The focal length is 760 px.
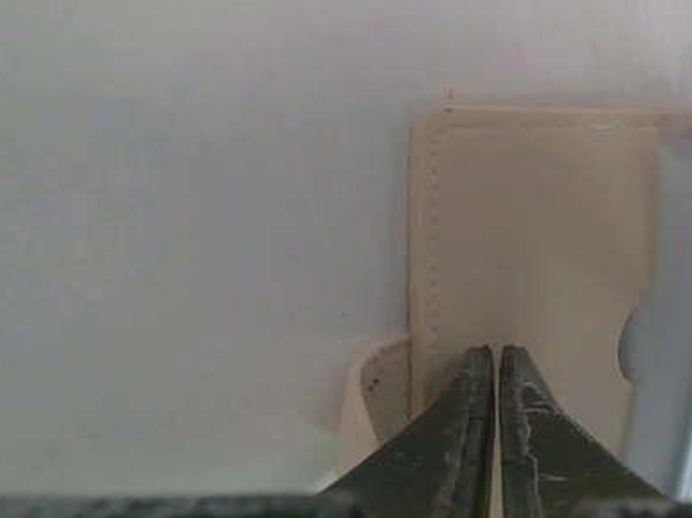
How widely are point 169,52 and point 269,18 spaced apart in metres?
0.02

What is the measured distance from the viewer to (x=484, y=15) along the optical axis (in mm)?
137

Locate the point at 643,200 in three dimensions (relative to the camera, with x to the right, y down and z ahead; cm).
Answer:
(6.8, -1.4, 16.6)

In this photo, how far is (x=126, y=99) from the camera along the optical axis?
11.3 cm

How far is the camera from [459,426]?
3.92 inches

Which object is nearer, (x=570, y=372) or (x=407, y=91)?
(x=407, y=91)

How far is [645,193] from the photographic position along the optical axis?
16.6 centimetres

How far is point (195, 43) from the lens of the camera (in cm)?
11.5

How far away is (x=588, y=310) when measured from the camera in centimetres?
16.5

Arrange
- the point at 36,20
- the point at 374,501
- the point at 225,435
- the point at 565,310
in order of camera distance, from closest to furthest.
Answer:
the point at 374,501 < the point at 36,20 < the point at 225,435 < the point at 565,310

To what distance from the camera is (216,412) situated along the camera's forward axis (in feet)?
0.42

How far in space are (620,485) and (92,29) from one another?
8.8 cm

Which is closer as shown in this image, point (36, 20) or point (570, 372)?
point (36, 20)

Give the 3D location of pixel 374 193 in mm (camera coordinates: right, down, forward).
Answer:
(5, -11, 135)

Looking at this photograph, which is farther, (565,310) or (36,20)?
(565,310)

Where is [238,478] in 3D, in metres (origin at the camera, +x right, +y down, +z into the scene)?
(-0.017, 0.037, 0.134)

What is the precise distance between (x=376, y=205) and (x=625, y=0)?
2.85 inches

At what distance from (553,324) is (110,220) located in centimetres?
9.2

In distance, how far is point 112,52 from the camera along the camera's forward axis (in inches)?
4.35

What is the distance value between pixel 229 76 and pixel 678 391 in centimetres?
12.1

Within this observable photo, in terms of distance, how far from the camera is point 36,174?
110 millimetres

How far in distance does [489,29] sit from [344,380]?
0.07m

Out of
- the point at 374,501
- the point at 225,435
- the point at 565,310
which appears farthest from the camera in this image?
the point at 565,310
